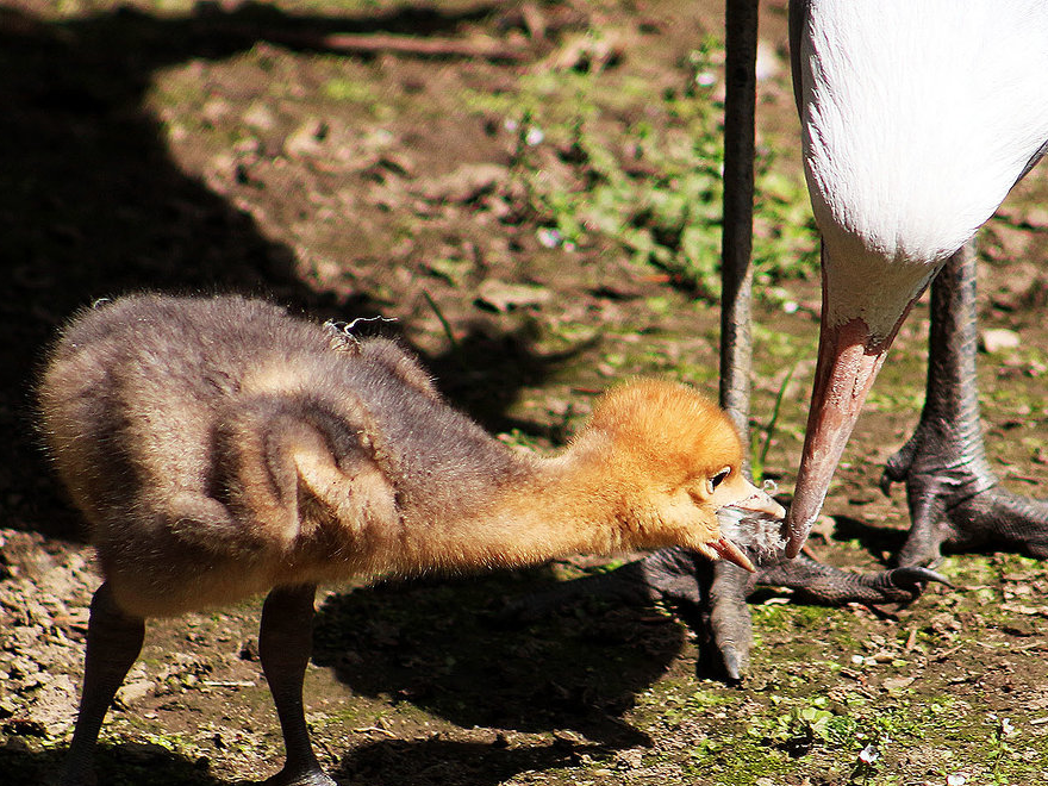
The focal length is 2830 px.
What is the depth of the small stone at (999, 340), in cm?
1202.3
